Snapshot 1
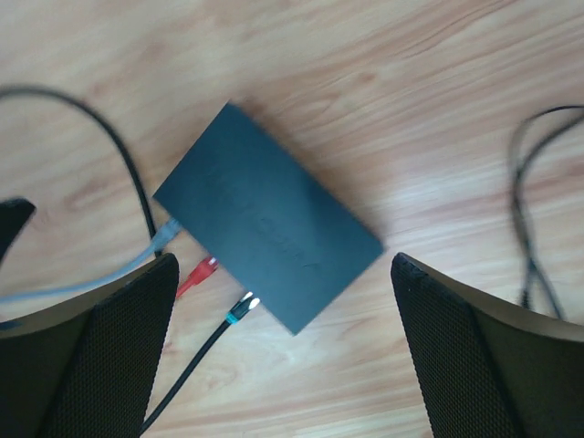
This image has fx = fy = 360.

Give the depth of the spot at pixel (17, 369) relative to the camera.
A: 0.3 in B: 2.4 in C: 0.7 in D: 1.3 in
B
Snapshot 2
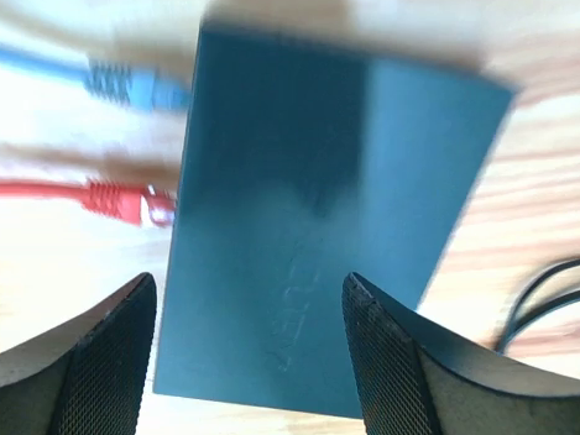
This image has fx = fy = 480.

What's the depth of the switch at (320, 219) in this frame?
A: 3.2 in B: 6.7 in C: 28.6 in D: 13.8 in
B
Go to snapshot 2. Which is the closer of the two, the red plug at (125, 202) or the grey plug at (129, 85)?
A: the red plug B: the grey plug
B
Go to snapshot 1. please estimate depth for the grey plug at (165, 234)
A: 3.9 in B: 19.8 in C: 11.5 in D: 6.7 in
C
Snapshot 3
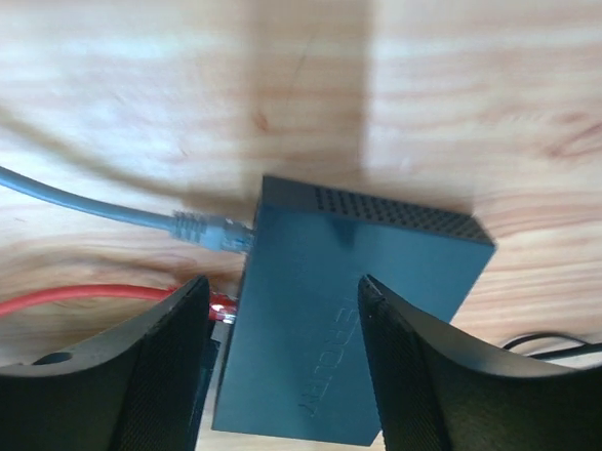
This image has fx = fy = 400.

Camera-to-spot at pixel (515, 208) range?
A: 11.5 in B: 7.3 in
B
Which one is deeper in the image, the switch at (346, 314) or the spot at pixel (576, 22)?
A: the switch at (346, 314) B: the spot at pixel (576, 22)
A
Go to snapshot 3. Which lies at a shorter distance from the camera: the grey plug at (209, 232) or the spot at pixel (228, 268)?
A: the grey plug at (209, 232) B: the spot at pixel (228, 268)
A
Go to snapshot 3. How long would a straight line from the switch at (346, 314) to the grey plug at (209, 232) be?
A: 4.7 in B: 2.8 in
B
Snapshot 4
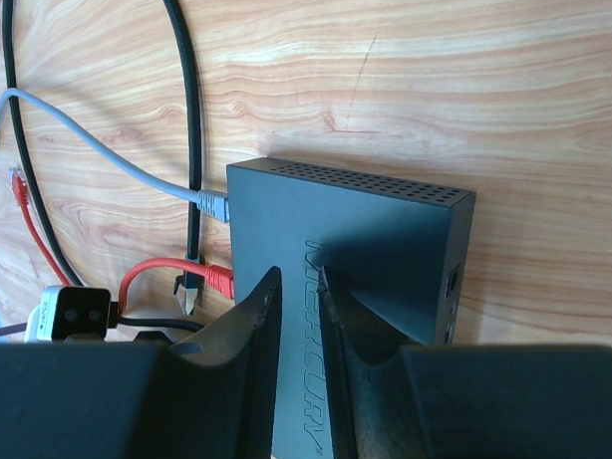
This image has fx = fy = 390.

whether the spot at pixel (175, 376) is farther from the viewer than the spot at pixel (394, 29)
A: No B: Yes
A
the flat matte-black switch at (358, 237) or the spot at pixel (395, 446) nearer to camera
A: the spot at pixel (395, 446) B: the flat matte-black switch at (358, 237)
A
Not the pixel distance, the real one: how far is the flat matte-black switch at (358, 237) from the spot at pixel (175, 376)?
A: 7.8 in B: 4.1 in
B
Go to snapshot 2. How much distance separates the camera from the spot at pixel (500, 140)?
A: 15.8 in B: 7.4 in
B
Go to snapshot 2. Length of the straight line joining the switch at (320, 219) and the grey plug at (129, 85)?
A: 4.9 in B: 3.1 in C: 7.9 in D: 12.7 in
B
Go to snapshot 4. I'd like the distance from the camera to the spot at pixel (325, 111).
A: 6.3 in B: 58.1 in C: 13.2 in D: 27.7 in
A
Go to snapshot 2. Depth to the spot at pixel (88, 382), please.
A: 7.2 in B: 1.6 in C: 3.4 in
C
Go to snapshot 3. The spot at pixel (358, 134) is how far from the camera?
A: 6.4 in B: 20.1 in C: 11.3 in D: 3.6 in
A
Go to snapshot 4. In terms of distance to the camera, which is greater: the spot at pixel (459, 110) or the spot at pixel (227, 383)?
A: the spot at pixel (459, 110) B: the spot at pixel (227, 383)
A
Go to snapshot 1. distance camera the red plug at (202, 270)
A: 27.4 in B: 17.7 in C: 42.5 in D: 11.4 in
D
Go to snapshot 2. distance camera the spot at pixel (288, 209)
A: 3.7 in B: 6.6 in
B
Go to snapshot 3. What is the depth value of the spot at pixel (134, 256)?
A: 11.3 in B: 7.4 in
B
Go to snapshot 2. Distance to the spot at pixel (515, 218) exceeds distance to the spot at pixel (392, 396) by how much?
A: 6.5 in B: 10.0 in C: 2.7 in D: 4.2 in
D
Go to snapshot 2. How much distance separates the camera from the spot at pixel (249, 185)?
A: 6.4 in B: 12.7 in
A
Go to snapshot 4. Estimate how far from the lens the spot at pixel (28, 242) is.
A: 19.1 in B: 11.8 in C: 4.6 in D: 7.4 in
A
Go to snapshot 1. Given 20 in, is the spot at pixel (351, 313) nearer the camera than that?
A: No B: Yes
B
